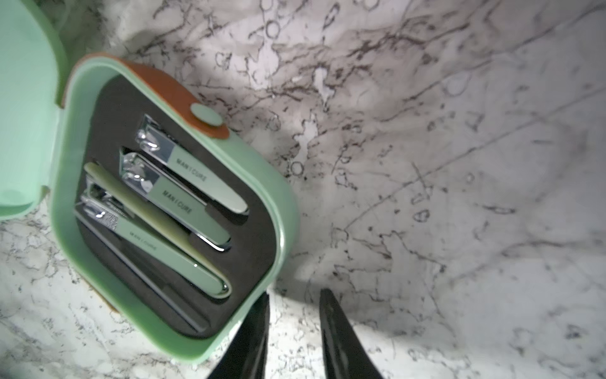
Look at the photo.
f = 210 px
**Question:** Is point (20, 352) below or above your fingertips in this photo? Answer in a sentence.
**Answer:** In the photo, point (20, 352) is below the fingertips.

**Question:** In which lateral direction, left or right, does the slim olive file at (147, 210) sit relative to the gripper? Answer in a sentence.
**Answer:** Relative to the gripper, the slim olive file at (147, 210) is on the left.

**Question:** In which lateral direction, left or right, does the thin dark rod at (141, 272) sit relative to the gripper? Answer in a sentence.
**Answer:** Relative to the gripper, the thin dark rod at (141, 272) is on the left.

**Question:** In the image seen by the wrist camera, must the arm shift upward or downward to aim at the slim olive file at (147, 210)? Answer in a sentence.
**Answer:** The gripper, to aim squarely at the slim olive file at (147, 210), must move in the image up.

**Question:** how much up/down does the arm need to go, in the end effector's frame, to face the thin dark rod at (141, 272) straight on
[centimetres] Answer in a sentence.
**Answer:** In the gripper's frame, the thin dark rod at (141, 272) sits relative to its pointing line, up or down, at 0.4 cm up.

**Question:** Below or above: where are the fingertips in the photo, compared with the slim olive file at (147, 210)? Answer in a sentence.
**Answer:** In the photo, the fingertips are below the slim olive file at (147, 210).

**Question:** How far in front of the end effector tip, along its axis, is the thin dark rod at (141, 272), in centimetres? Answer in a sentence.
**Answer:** Ignoring sideways offset, the thin dark rod at (141, 272) is ahead of the fingertips along the gripper's pointing direction by 1.3 cm.

